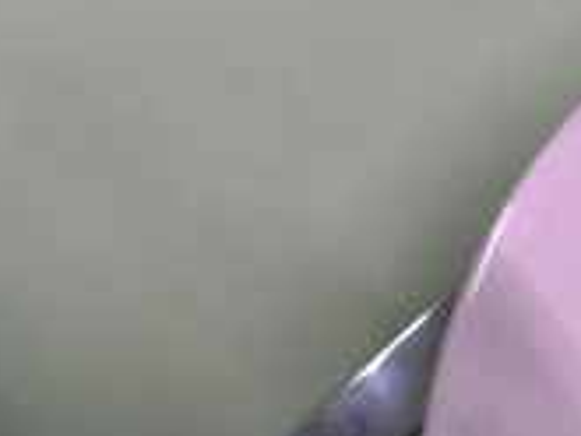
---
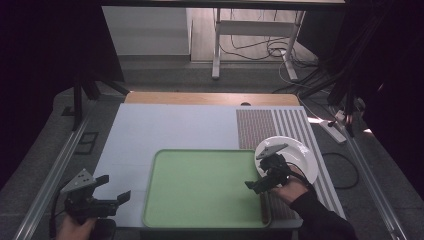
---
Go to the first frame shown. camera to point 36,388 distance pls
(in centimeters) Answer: 15.5 centimeters
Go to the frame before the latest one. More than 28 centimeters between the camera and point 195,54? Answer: no
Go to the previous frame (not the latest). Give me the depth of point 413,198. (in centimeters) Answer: 16.8 centimeters
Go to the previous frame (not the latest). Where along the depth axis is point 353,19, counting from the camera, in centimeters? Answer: 17.6 centimeters
